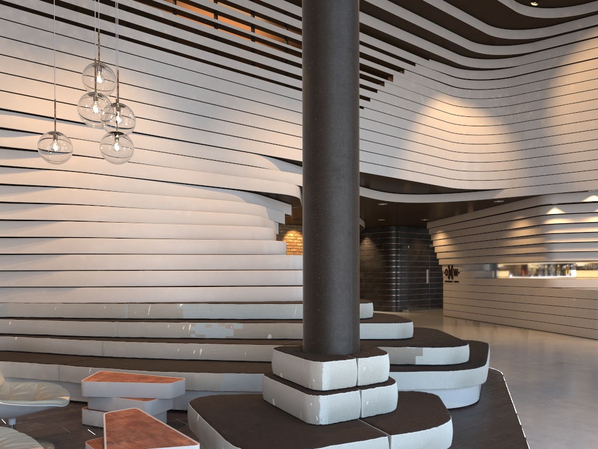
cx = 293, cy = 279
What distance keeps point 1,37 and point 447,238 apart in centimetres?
1156

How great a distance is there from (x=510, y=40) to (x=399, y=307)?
8421 mm

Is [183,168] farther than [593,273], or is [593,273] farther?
[593,273]

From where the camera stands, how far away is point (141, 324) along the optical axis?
531 cm

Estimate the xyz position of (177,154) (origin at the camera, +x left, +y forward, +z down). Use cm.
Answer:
(143, 640, -157)

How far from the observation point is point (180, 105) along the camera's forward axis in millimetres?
6396

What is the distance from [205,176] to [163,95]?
1.07 meters

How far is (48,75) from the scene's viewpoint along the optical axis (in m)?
5.43

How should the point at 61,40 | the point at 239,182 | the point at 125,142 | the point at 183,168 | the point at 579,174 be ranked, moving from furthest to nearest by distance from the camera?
the point at 579,174 > the point at 239,182 > the point at 183,168 > the point at 61,40 > the point at 125,142

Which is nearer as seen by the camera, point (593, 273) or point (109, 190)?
point (109, 190)

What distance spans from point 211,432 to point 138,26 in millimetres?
5184

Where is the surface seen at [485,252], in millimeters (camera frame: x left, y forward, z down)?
(-4649, 12431, -675)

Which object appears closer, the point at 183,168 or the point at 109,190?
the point at 109,190

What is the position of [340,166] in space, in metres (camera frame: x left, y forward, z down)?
(-0.30, 3.23, -0.71)

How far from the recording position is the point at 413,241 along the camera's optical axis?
1584cm

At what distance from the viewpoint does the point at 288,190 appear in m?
7.38

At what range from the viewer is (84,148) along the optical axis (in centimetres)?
568

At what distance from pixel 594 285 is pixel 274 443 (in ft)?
31.9

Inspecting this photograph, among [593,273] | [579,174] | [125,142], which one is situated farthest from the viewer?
[593,273]

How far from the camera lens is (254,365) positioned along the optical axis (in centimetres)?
475

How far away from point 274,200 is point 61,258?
3.26 metres

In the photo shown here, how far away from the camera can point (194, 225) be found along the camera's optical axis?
19.9ft

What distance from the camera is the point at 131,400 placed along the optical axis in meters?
3.99
